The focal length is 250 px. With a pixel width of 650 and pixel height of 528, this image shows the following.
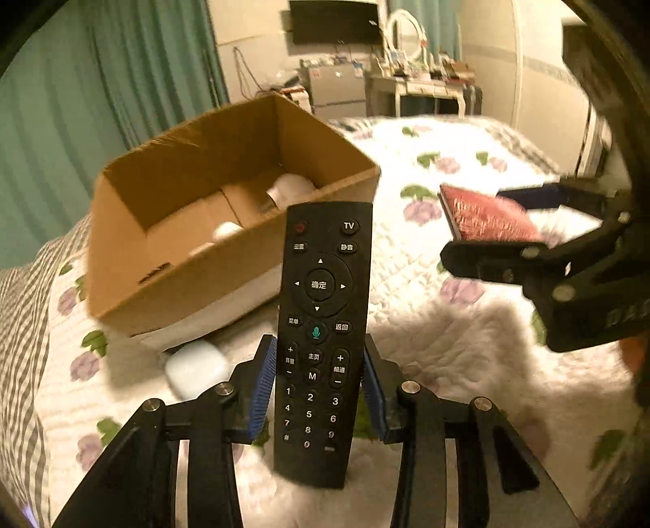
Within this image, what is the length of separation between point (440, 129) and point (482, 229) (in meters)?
0.39

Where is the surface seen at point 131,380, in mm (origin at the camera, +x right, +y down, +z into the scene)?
(-173, 97, 175)

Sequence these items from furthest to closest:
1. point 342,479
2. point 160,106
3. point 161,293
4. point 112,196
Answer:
point 160,106
point 112,196
point 161,293
point 342,479

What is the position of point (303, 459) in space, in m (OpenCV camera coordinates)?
(-0.006, 0.094, 0.104)

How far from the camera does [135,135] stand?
1.40 meters

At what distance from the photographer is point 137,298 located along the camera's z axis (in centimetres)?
11.5

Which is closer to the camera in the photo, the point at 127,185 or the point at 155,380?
the point at 155,380

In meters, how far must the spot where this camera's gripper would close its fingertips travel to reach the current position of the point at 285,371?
0.03

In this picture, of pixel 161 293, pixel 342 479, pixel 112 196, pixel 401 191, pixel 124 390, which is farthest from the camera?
pixel 401 191

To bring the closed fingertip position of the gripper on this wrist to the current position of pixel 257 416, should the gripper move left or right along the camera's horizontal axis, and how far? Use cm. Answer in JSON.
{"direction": "left", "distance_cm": 1.9}

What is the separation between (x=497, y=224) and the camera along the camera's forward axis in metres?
0.12

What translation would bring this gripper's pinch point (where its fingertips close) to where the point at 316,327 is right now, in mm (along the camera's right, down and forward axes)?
(1, -14, -25)

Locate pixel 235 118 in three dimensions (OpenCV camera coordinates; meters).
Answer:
(-0.091, -0.183, 0.235)

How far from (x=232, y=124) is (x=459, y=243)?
0.27 metres

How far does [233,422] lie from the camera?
6.2cm

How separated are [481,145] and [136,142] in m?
2.26

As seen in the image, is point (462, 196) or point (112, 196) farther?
point (112, 196)

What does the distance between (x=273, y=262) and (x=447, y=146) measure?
1.209ft

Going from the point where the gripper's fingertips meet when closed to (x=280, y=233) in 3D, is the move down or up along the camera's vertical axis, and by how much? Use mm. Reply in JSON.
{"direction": "up", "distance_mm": 61}

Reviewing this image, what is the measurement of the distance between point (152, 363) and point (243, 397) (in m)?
0.18

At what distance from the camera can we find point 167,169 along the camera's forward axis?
0.23 meters

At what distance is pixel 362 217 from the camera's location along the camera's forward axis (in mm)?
105

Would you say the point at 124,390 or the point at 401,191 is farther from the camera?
the point at 401,191

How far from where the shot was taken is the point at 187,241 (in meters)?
0.27

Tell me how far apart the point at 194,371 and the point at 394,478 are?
164 millimetres

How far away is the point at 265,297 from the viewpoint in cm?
19.5

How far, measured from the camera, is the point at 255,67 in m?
1.36
